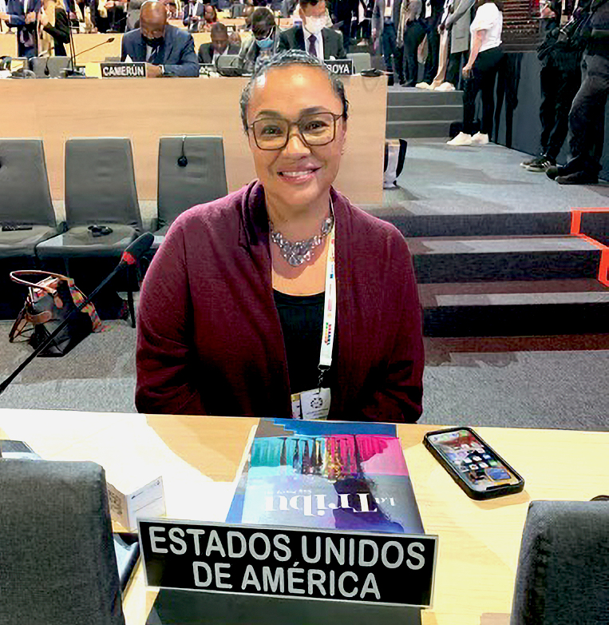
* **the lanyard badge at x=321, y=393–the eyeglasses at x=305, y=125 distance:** 0.39m
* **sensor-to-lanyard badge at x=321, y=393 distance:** 1.48m
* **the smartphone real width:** 0.06m
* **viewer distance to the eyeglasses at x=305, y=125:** 1.34m
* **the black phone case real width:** 0.06m
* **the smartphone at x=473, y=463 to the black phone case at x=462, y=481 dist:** 0.04m
